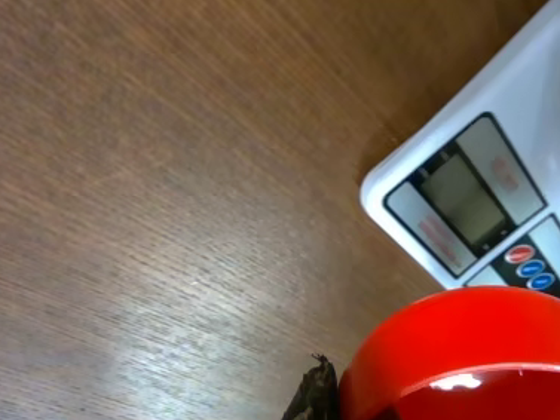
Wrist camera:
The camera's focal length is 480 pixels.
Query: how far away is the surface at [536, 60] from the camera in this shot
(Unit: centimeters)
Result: Somewhere near 17.3 cm.
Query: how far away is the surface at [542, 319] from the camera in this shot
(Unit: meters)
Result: The depth is 0.076 m.
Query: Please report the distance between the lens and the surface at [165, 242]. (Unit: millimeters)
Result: That's 191 mm.
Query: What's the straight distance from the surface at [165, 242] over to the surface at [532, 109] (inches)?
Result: Approximately 6.1 in.
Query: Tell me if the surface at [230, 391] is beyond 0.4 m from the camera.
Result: no
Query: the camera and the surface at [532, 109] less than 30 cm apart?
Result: yes
